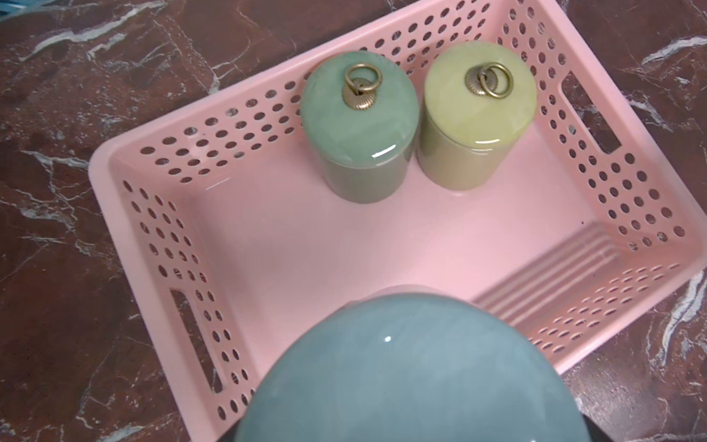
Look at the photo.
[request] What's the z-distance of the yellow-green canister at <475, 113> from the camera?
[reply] 22.4 centimeters
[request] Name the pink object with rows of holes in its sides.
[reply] A plastic basket.
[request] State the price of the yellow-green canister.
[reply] Can't tell from the photo.
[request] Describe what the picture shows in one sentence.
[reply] A pink perforated plastic basket on a dark reddish marbled surface holds two lidded canisters, one green and one yellow-green, while a large light-blue rounded object fills the bottom foreground.
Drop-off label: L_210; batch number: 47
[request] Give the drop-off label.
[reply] L_210
